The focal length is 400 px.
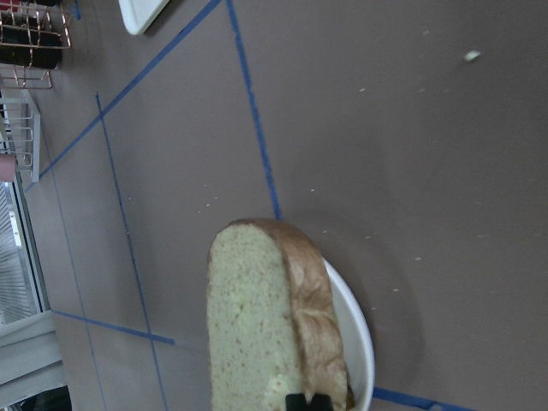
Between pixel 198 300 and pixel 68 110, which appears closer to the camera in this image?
pixel 198 300

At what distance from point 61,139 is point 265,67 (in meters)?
0.72

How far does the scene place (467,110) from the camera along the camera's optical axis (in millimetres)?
249

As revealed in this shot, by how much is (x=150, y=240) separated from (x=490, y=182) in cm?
51.4

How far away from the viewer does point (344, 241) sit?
0.34m

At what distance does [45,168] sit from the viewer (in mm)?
1052

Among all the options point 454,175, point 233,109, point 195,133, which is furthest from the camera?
point 195,133

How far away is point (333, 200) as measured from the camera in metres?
0.34

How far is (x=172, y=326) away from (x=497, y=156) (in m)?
0.53

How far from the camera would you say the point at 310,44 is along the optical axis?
1.091ft

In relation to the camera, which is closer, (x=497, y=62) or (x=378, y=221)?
(x=497, y=62)

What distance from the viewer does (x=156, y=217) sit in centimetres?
60.2

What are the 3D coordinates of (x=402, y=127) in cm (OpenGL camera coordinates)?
(9.1, 5.5, -28.4)

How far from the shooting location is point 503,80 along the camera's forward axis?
0.23m

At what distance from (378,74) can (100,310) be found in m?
0.83

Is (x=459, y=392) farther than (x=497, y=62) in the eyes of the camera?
Yes

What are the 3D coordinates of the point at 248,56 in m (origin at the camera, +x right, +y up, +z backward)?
(-0.026, 0.146, -0.390)

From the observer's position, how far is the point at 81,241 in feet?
3.00

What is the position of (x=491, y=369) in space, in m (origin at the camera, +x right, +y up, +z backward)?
(0.144, -0.110, -0.264)

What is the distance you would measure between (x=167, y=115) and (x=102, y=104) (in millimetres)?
231

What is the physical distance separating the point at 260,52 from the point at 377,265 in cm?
22.4

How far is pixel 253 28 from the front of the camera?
0.38 metres

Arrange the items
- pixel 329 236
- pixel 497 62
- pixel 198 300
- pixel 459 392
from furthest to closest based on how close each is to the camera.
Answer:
pixel 198 300 → pixel 329 236 → pixel 459 392 → pixel 497 62
